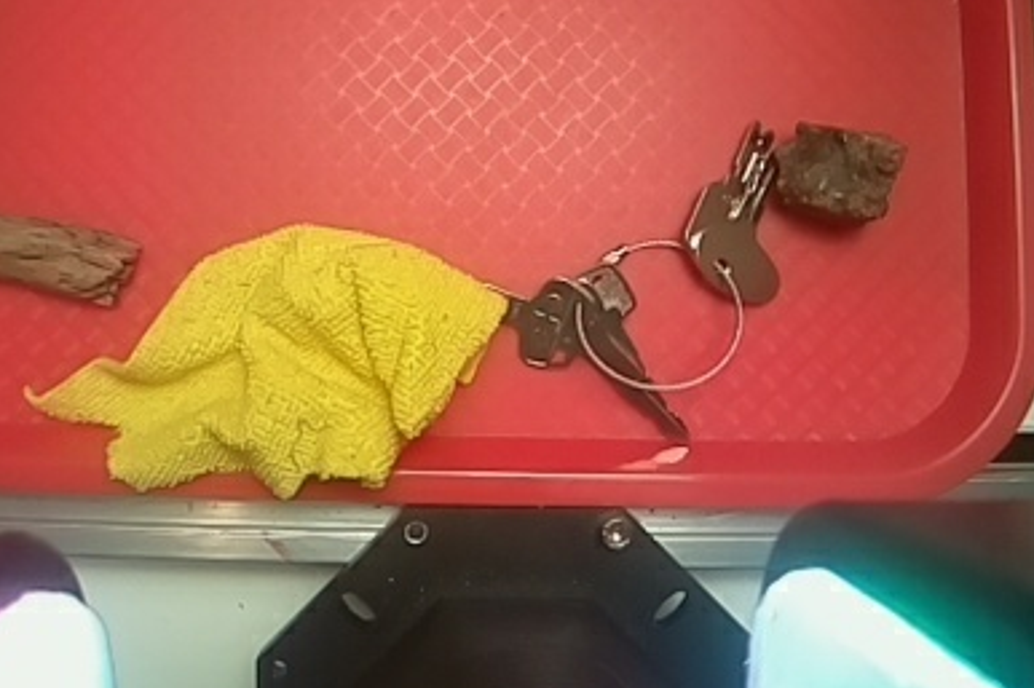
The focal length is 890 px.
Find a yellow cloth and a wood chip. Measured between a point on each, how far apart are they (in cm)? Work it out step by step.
Yellow cloth: at (293, 360), depth ≈ 26.3 cm
Wood chip: at (38, 258), depth ≈ 28.1 cm
Offset across the image ≈ 8.9 cm
Depth offset = 28.1 - 26.3 = 1.8 cm
Total distance = sqrt(offset across the image^2 + depth offset^2) = sqrt(8.9^2 + 1.8^2) = 9.1 cm
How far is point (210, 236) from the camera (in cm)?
28.6
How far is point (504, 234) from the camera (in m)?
0.284
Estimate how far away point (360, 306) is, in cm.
26.5
